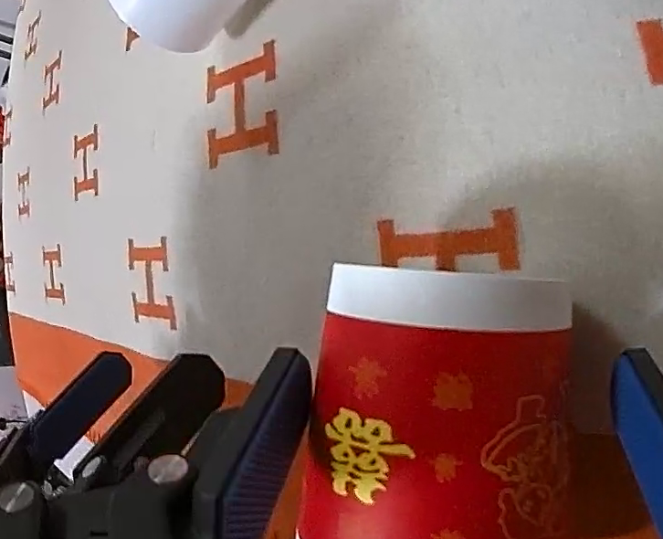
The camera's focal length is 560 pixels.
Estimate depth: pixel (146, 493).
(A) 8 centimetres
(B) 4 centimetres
A
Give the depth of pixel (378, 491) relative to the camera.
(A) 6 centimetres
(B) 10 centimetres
B
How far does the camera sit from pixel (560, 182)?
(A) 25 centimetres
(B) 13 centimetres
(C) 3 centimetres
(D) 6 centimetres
B
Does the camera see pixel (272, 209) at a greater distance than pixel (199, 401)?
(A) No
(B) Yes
B
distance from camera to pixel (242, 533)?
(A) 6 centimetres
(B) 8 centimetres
B
